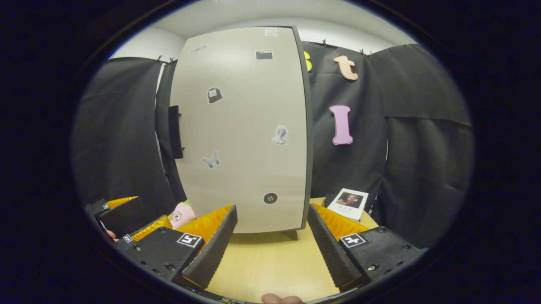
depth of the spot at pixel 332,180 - 753 mm
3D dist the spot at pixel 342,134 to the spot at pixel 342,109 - 169 mm
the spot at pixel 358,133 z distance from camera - 697 mm
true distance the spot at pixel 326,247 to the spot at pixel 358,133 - 824 mm
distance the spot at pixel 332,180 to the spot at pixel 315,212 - 722 mm
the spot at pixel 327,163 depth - 735 mm
